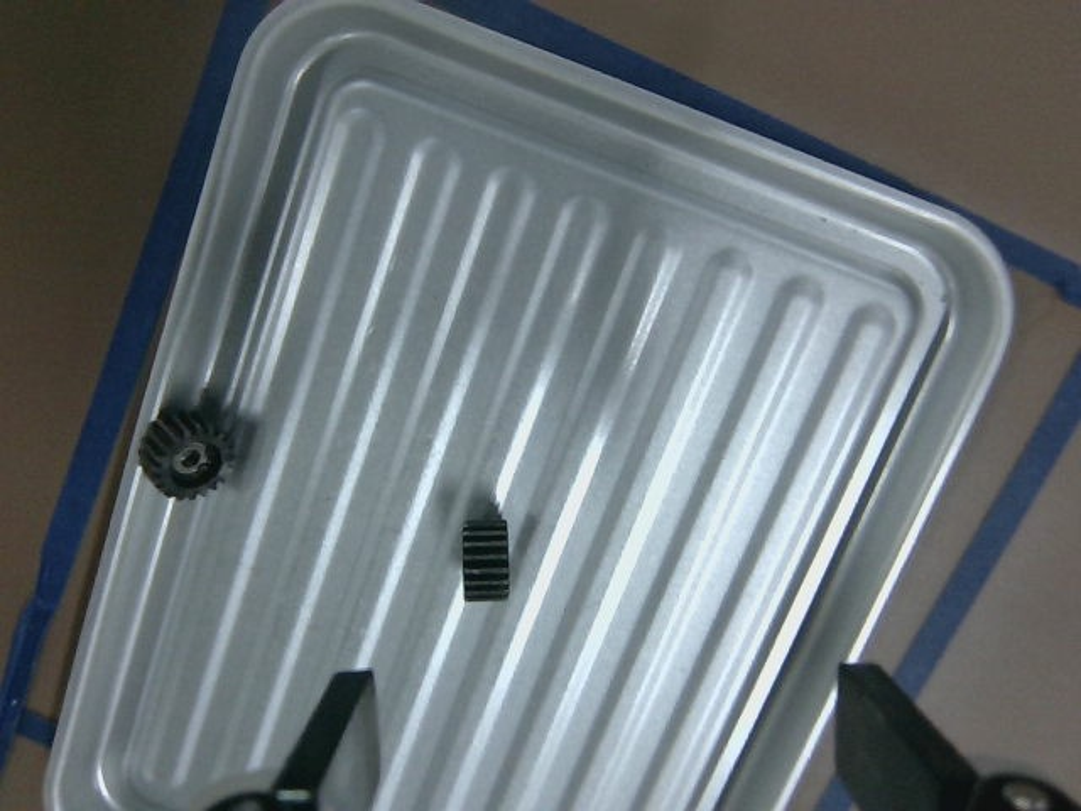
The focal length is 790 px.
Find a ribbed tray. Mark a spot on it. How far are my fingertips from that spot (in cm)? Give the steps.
Where the fingertips would meet: pixel (601, 688), depth ≈ 16.0 cm
Ribbed tray: pixel (961, 286), depth ≈ 20.3 cm
Forward = object depth - fingertip depth = 20.3 - 16.0 = 4.3 cm
Right of the fingertips ≈ 9.6 cm
Down from the fingertips ≈ -8.9 cm
Total distance = sqrt(forward^2 + right^2 + down^2) = sqrt(4.3^2 + 9.6^2 + (-8.9)^2) = 13.8 cm
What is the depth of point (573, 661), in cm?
22.6
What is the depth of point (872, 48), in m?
0.194
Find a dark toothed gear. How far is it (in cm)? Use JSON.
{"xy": [190, 453], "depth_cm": 20.4}
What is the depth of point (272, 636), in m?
0.226
